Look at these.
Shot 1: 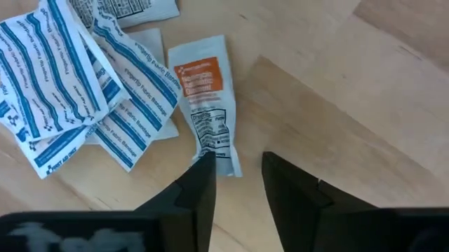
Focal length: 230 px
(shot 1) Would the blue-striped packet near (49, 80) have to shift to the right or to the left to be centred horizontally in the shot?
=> right
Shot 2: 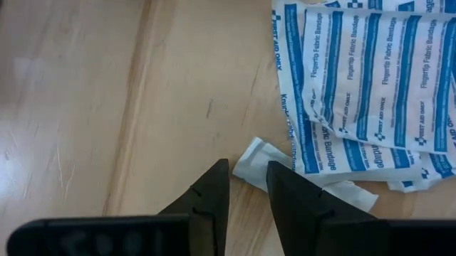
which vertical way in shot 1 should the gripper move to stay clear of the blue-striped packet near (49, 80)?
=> down
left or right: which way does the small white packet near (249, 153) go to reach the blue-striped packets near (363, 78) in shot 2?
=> right
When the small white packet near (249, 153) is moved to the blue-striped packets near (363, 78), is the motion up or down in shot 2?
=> up
